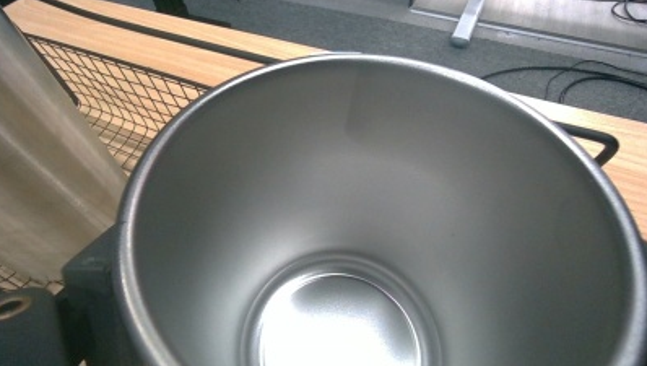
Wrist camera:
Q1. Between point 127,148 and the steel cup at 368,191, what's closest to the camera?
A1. The steel cup at 368,191

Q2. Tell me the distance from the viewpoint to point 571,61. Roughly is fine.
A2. About 138 centimetres

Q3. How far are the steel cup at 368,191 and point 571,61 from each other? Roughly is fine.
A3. About 165 centimetres

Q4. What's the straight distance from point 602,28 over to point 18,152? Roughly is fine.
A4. About 197 centimetres

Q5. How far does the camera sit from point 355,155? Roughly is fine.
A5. About 12 centimetres

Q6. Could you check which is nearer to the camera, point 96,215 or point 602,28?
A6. Point 96,215

